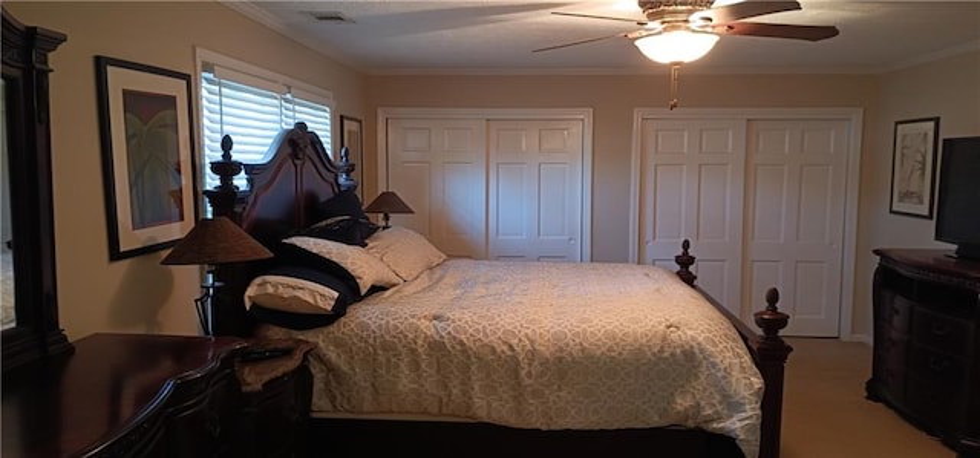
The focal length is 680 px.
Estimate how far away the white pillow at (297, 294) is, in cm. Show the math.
Edge pixels: (245, 291), (338, 298)
Real size ≈ 37.4 cm
Apparent size = √((338 - 245)² + (298 - 291)²) = 93 px
Depth = focal length · real size / apparent size = 680 · 37.4 / 93 = 273.5 cm
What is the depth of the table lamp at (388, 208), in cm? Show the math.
Edge pixels: (384, 191), (408, 214)
Real size ≈ 23.5 cm
Apparent size = √((408 - 384)² + (214 - 191)²) = 33 px
Depth = focal length · real size / apparent size = 680 · 23.5 / 33 = 484.2 cm
